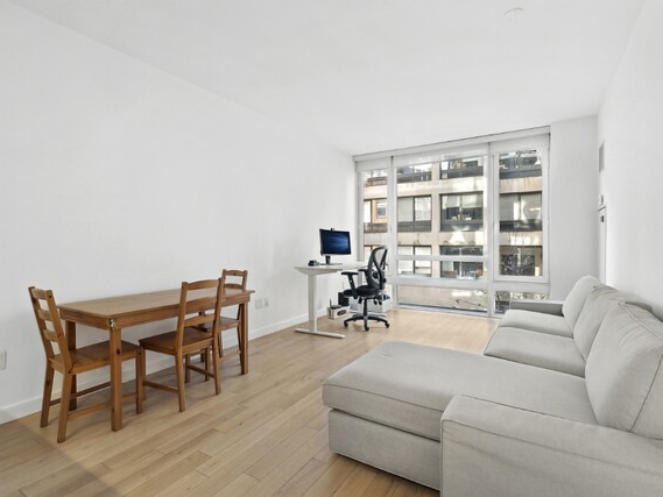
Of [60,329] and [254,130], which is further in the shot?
[254,130]

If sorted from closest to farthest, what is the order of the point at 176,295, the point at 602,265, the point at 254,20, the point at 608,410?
the point at 608,410, the point at 254,20, the point at 176,295, the point at 602,265

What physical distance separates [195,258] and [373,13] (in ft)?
8.63

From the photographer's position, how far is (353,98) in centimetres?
375

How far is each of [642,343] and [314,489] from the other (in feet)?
4.86

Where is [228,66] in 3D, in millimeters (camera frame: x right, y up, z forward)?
(-893, 1594, 3129)

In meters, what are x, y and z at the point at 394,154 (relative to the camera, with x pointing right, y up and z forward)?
(1.06, 1.57, 5.82)

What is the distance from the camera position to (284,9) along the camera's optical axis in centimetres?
234

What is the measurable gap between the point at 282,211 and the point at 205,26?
2.37m

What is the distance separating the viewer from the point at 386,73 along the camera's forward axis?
3.19 m

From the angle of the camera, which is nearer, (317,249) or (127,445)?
(127,445)

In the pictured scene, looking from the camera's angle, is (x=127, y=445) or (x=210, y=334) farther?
(x=210, y=334)

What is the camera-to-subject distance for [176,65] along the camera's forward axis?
314 cm

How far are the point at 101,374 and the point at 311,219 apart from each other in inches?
123

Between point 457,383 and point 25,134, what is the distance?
3108mm

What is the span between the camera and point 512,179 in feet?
16.4

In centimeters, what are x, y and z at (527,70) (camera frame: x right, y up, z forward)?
(176, 160, 308)

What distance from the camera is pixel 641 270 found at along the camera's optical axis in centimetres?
216

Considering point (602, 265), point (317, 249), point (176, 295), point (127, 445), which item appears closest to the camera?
point (127, 445)

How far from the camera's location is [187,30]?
2.61 meters

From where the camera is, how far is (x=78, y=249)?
107 inches

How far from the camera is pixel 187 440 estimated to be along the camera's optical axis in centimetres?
209

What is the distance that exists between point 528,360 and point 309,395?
1.54 metres
